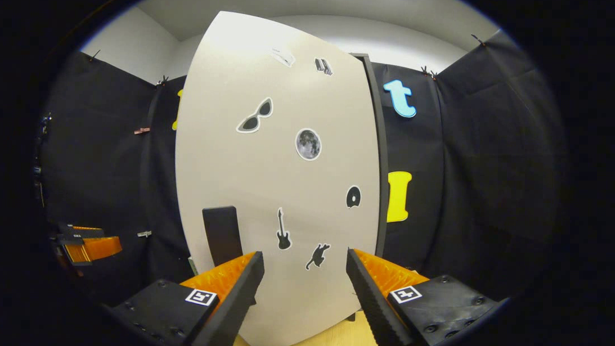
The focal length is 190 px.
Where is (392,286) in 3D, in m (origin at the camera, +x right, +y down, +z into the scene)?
(0.051, 0.076, 0.078)

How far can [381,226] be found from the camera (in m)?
0.354

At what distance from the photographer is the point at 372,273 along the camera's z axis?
0.334ft

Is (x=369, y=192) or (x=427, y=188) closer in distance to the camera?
(x=369, y=192)

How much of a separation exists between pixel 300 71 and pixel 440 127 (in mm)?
1085

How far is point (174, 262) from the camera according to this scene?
702mm

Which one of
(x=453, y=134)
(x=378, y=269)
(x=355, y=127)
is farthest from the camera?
(x=453, y=134)

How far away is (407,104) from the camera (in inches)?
34.41

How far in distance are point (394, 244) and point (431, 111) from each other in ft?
3.145

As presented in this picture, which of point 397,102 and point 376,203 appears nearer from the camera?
point 376,203

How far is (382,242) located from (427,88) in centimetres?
117.6

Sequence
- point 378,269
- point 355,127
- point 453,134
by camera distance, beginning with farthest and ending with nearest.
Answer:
point 453,134 → point 355,127 → point 378,269

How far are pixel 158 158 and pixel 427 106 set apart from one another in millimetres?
1568

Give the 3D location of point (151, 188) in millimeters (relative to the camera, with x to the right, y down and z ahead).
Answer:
(-777, 93, 649)

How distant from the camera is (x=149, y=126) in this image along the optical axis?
61.4 cm

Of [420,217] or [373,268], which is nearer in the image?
[373,268]

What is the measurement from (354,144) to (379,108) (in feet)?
0.434

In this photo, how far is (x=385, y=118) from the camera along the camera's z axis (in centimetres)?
87.2

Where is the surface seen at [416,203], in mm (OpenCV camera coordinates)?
(631, 204, 898)

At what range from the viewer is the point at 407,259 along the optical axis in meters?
0.920

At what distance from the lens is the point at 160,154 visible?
661 mm

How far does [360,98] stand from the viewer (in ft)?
1.079

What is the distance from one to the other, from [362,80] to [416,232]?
102.5 centimetres
